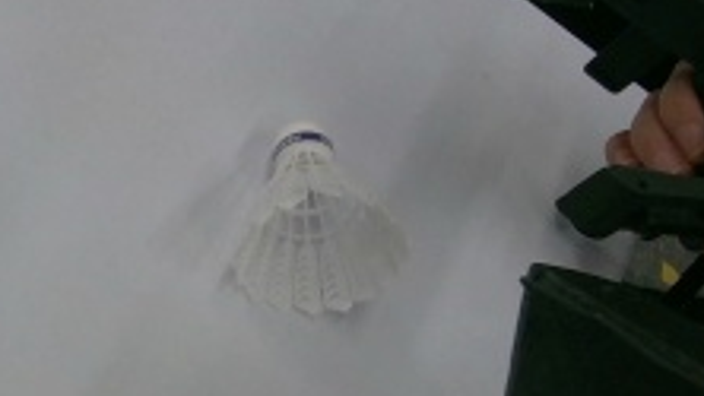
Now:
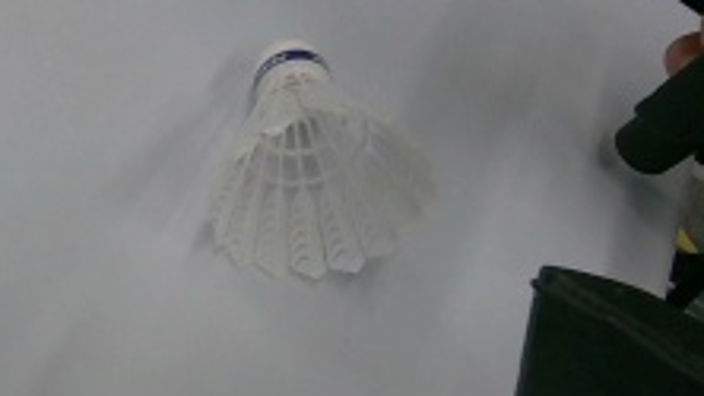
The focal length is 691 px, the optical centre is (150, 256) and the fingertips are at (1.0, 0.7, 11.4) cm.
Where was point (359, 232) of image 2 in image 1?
[350, 280]
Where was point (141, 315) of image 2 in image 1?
[175, 338]
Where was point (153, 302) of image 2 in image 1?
[185, 328]
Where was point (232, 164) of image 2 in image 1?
[252, 220]
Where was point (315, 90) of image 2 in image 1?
[320, 170]
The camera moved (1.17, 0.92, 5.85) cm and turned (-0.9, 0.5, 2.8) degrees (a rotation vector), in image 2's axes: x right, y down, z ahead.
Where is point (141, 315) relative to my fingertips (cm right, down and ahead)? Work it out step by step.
In image 1: (175, 338)
Lens distortion: small
Corrected for the turn = (175, 338) rotated by (0.9, -0.5, -2.8) degrees = (173, 326)
Disparity in x = 173 - 141 = 32 px
Pixels from centre = 173 - 150 = 23 px
Depth = (focal length · move right - pixels from centre · move ahead) / disparity = (691 · 1.17 - 23 · 5.85) / 32 = (808.47 - 134.55) / 32 = 673.92 / 32 = 21.1 cm
Right of the camera = (x - centre x) · depth / focal length = (141 - 150) · 21.1 / 691 = -0.3 cm
Down from the camera = (y - centre y) · depth / focal length = (315 - 256) · 21.1 / 691 = 1.8 cm
Offset = (right, down, depth) - fingertips = (-0.3, 1.8, 21.1) - (1.0, 0.7, 11.4) = (-1.3, 1.1, 9.7) cm
Between the fingers? no
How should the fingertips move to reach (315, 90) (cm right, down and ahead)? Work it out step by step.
In image 1: (320, 170)
Lens distortion: small
Corrected for the turn = (320, 170) rotated by (0.9, -0.5, -2.8) degrees = (309, 151)
Disparity in y = 151 - 90 = 61 px
Pixels from centre = 151 - 256 = -105 px
Depth = (focal length · move down - pixels from centre · move ahead) / disparity = (691 · 0.92 - (-105) · 5.85) / 61 = (635.72 - (-614.25)) / 61 = 1249.97 / 61 = 20.5 cm
Right of the camera = (x - centre x) · depth / focal length = (315 - 150) · 20.5 / 691 = 4.9 cm
Down from the camera = (y - centre y) · depth / focal length = (90 - 256) · 20.5 / 691 = -4.9 cm
Offset = (right, down, depth) - fingertips = (4.9, -4.9, 20.5) - (1.0, 0.7, 11.4) = (3.9, -5.6, 9.1) cm
Between the fingers? no
